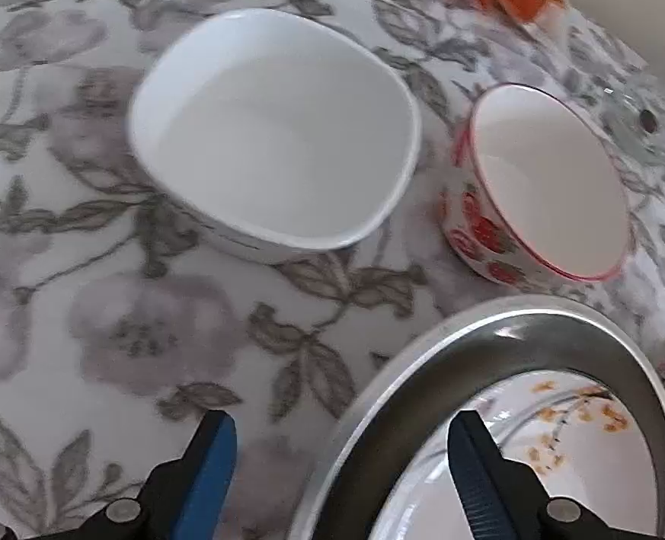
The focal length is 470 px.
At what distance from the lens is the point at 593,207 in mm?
245

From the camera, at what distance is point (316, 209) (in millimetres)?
231

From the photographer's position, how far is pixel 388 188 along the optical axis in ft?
0.59

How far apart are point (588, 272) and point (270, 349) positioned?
0.16 meters

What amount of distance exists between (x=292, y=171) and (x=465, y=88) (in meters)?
0.15

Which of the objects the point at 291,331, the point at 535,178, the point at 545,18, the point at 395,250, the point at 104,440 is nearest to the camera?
the point at 104,440

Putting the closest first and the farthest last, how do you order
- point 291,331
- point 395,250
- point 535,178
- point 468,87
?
point 291,331 < point 395,250 < point 535,178 < point 468,87

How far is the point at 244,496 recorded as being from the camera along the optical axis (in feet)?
0.60

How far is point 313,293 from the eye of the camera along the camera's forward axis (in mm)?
221

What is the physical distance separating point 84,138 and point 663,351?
0.37m

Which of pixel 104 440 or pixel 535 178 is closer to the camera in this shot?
pixel 104 440

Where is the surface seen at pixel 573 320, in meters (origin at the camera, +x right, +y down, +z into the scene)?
(0.107, 0.021, 0.188)

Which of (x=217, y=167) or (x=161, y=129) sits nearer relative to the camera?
(x=161, y=129)

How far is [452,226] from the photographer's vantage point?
23.8 cm

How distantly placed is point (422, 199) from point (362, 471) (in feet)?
0.53

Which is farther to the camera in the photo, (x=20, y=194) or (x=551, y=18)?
(x=551, y=18)

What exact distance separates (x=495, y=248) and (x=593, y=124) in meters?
0.22

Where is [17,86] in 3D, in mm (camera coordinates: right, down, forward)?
(-173, -105, 202)

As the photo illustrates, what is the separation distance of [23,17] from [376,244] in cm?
26.3

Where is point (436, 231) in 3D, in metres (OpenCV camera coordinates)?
(0.057, -0.021, 0.253)

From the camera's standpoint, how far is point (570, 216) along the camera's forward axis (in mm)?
262

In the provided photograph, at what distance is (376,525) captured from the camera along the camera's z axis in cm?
13.5

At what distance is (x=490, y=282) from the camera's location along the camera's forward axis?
255 mm
